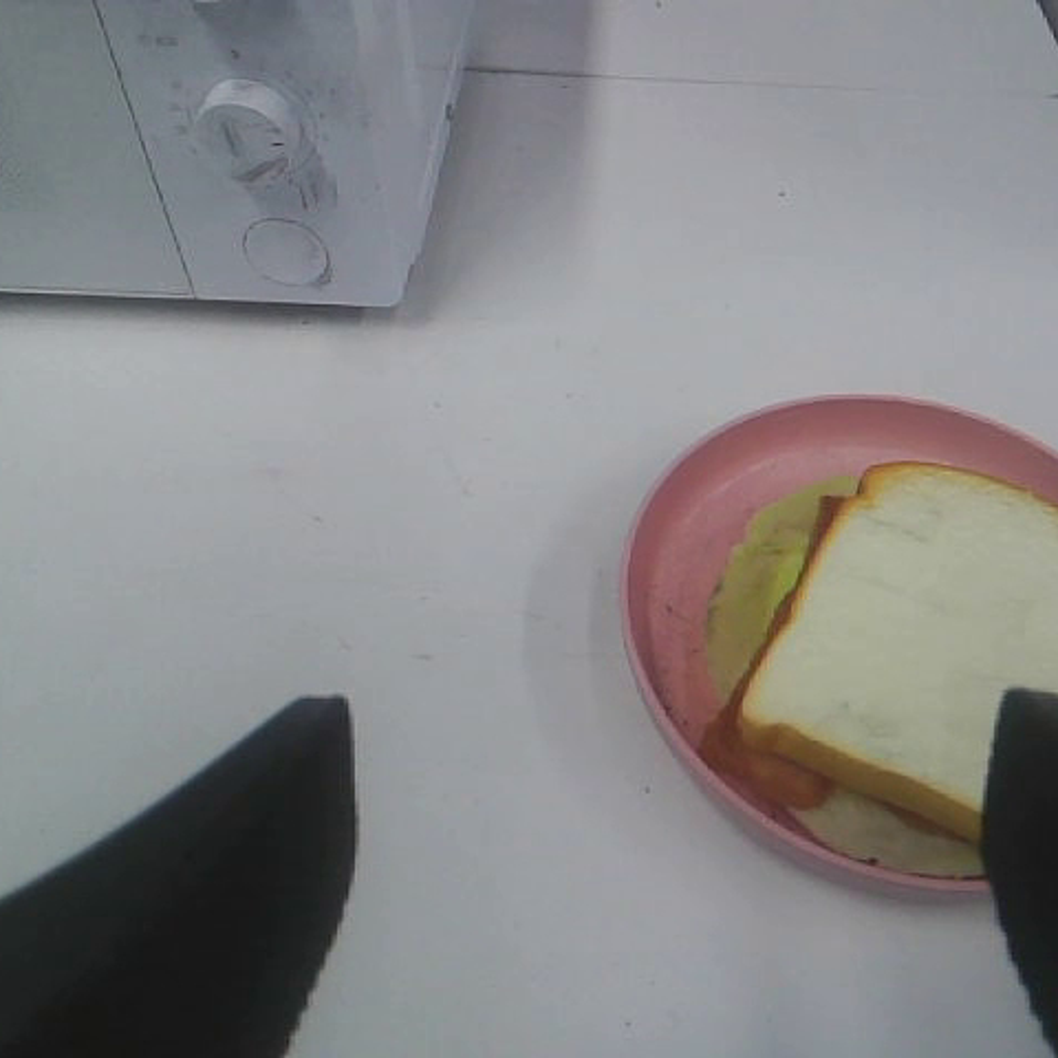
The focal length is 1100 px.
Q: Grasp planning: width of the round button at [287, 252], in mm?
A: ~35mm
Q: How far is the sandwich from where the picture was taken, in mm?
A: ~374mm
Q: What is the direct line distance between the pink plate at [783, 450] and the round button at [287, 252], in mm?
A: ~234mm
